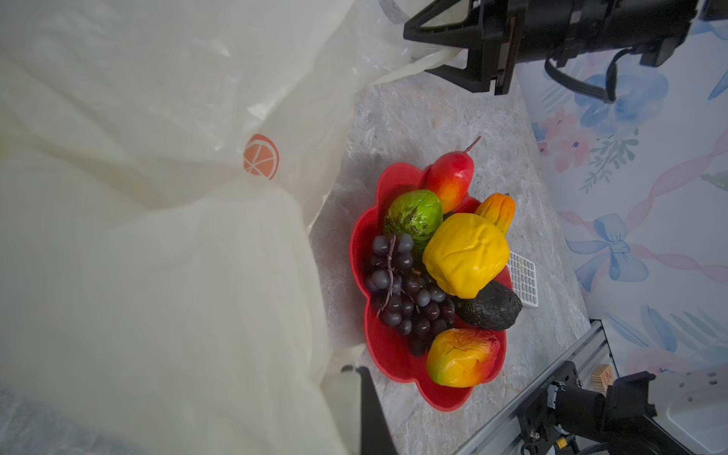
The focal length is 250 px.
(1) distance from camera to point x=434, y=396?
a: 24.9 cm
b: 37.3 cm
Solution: a
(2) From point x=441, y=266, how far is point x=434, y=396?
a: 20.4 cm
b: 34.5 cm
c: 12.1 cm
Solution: c
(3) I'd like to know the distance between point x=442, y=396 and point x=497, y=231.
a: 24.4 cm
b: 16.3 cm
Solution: b
